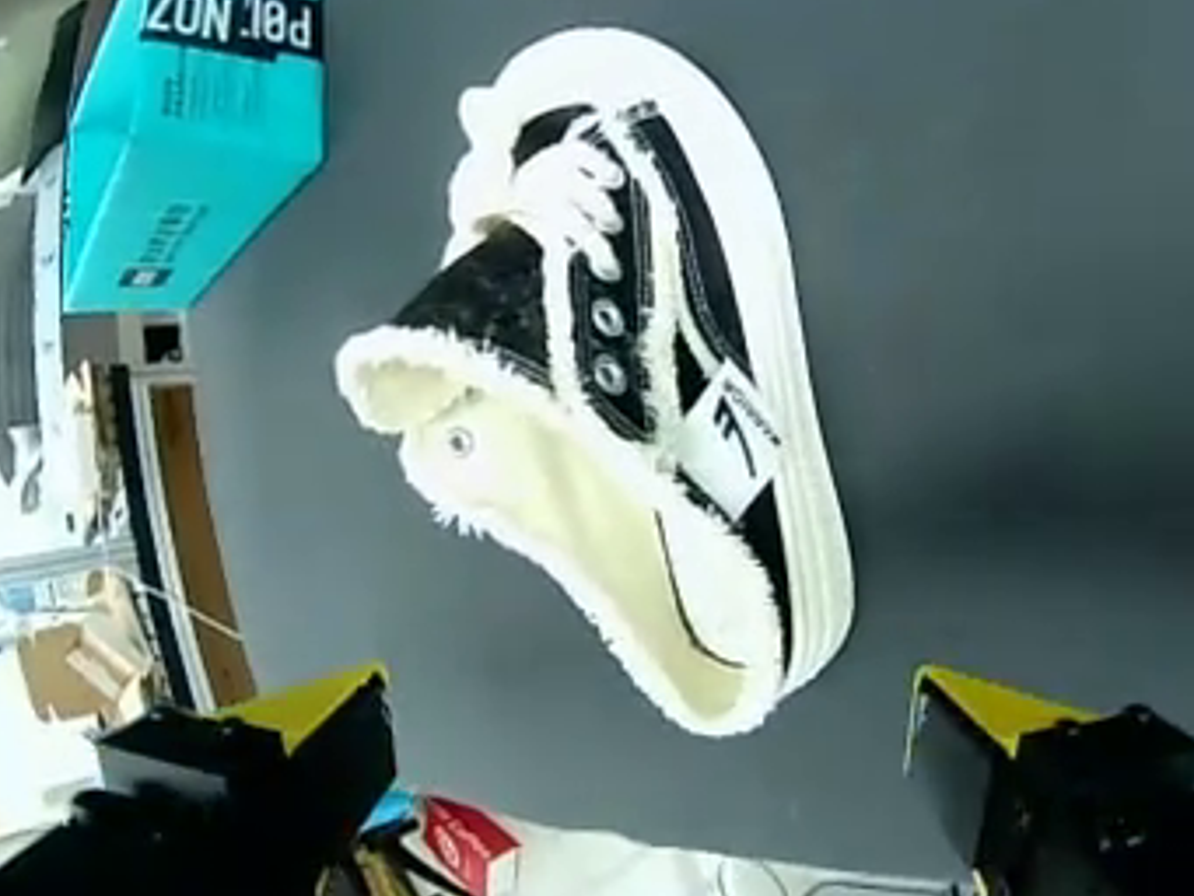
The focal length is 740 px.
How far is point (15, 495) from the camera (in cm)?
212.7
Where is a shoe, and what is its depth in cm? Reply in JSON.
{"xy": [589, 386], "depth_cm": 18.8}
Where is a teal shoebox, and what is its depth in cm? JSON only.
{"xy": [194, 131], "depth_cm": 38.0}
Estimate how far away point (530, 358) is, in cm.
18.4
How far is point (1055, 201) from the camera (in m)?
0.194
